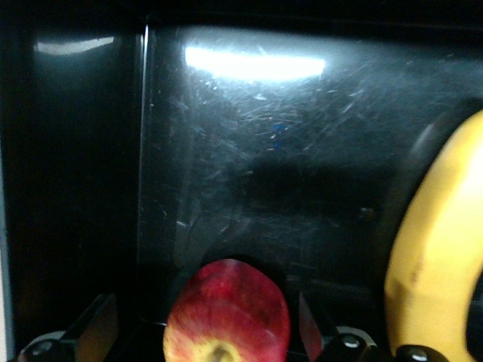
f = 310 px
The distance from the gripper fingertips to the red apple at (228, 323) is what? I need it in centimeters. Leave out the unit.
1.6
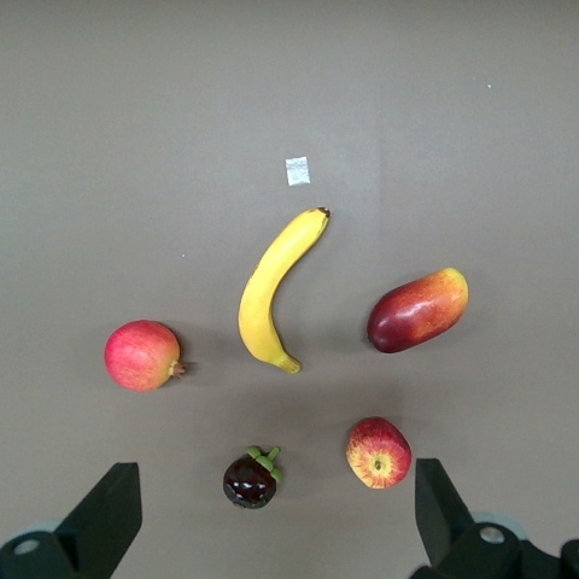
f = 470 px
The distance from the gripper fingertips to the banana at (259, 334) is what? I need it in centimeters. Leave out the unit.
35.3
